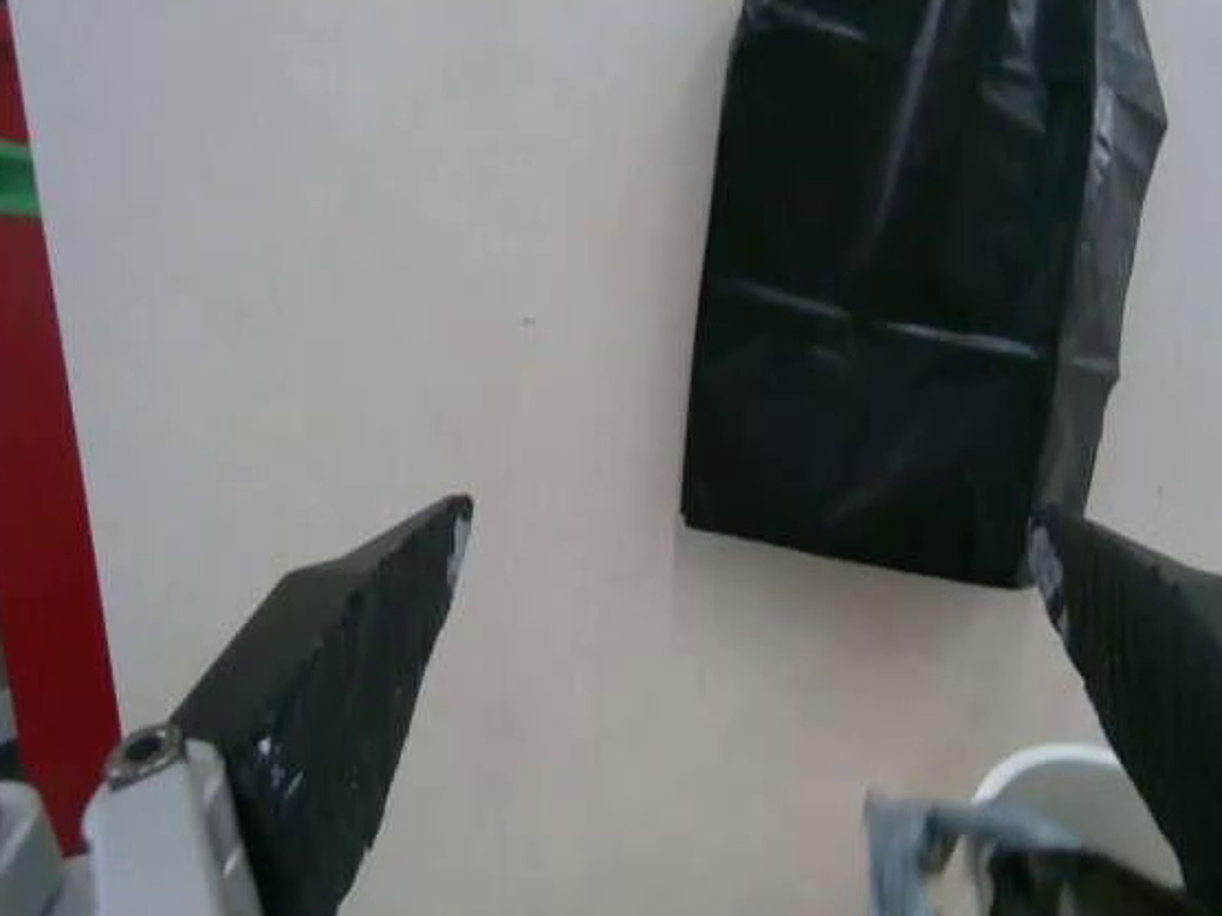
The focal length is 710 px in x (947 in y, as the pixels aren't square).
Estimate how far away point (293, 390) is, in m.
0.466
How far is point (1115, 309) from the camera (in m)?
0.478
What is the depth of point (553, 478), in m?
0.505
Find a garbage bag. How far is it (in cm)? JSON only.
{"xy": [936, 153], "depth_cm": 43.8}
